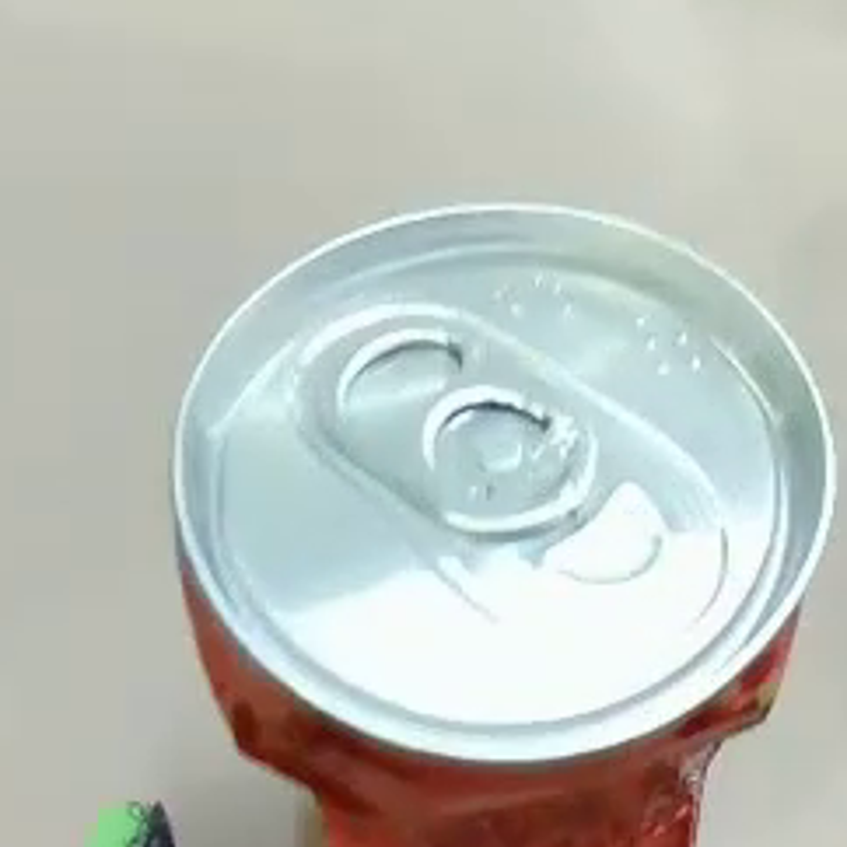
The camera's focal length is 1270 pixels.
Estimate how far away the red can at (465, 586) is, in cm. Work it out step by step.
True size ~ 4.9 cm
Edges: (178, 451), (754, 723)
Size in pixels = sqrt((754 - 178)**2 + (723 - 451)**2) = 637 px
Depth = focal length * true size / size in pixels = 1270 * 4.9 / 637 = 9.8 cm
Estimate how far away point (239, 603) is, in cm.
9.0
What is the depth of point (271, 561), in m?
0.091
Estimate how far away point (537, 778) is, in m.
0.085
